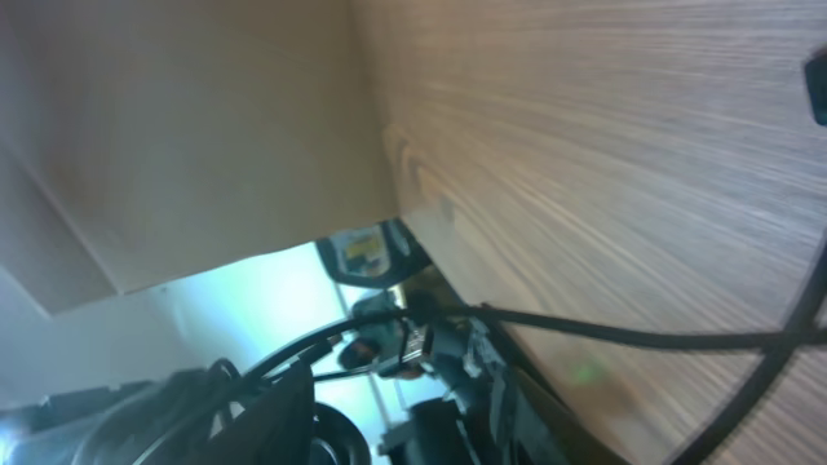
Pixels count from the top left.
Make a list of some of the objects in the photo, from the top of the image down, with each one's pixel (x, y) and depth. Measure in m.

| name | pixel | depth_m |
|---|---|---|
| cardboard box | [151, 142] | 0.709 |
| black plastic part | [57, 411] | 0.201 |

